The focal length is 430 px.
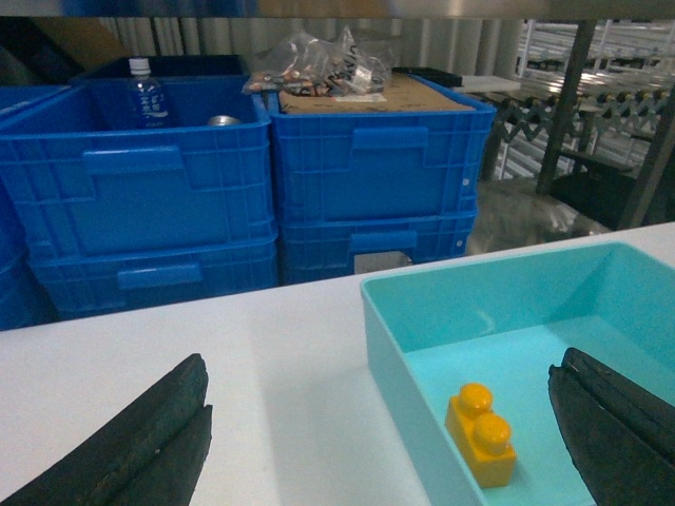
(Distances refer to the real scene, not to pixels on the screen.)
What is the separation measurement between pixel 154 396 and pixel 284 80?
2.354 ft

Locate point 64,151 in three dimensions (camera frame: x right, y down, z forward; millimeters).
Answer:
(-311, -125, 465)

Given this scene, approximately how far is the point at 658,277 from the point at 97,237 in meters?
0.64

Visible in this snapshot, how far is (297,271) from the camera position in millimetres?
664

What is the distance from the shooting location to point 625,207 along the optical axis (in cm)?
121.9

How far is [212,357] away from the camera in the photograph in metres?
0.45

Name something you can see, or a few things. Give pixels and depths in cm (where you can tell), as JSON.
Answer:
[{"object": "water bottle", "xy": [146, 93]}, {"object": "yellow brick", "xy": [483, 432], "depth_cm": 30.3}]

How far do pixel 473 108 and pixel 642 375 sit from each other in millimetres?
425

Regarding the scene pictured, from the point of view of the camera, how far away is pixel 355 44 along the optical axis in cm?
76.7

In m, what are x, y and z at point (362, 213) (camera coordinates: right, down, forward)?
(0.021, -0.076, 0.636)

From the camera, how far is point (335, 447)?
35.9 cm

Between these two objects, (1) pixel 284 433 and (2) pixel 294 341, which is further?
(2) pixel 294 341

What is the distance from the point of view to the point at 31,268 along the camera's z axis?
0.53 m

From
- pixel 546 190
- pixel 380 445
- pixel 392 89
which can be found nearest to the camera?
pixel 380 445

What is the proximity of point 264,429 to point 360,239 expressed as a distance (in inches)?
13.14

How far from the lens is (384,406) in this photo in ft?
1.30

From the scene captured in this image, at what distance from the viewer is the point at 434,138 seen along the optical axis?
1.957ft
